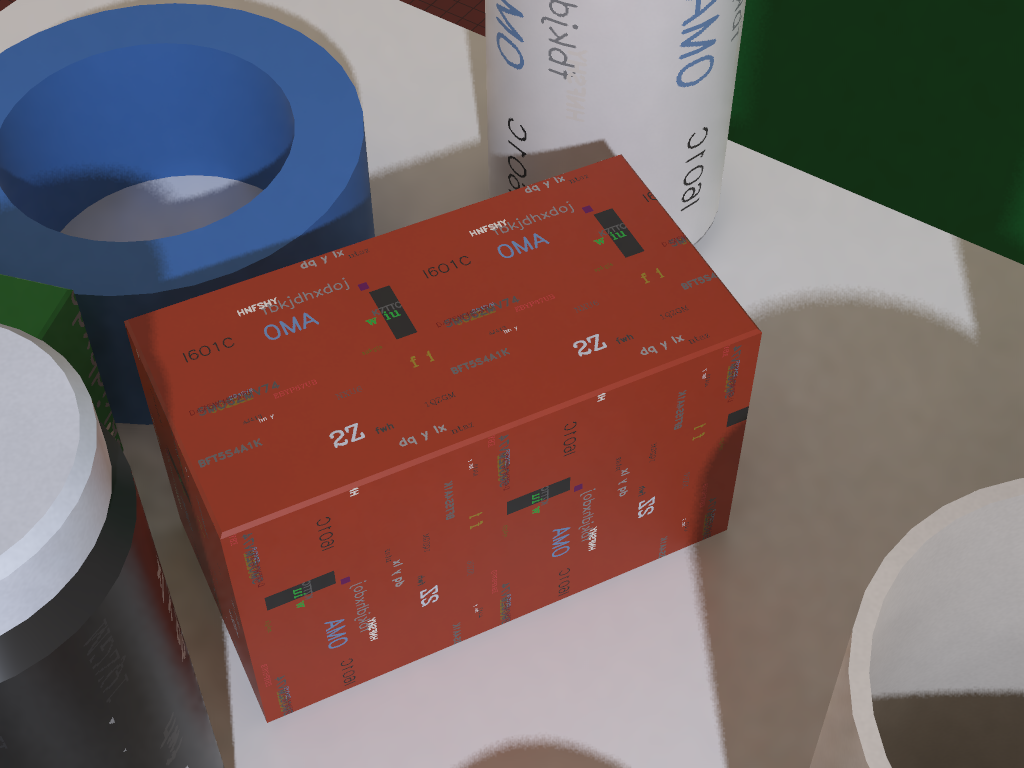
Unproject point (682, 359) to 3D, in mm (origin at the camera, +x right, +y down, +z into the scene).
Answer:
(35, -5, 320)

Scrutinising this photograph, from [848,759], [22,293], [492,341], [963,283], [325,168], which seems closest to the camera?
[848,759]

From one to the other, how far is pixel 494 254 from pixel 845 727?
0.14 m

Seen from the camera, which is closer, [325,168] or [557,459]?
[557,459]

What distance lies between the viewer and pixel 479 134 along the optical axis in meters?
0.47

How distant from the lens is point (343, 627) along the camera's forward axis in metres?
0.33

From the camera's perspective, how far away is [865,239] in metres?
0.45

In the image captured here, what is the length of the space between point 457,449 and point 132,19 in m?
0.19

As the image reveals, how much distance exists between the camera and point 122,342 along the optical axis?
37.8 cm

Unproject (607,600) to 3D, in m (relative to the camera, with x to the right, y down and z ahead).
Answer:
(0.022, 0.051, 0.369)

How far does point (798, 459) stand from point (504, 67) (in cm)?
12.3

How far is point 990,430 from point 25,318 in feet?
0.78

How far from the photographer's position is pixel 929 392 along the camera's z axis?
1.341ft

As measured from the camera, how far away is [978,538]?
0.26 meters

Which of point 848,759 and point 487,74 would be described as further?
point 487,74

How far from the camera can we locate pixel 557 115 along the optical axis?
39.3 cm

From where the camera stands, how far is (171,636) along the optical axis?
0.27 metres
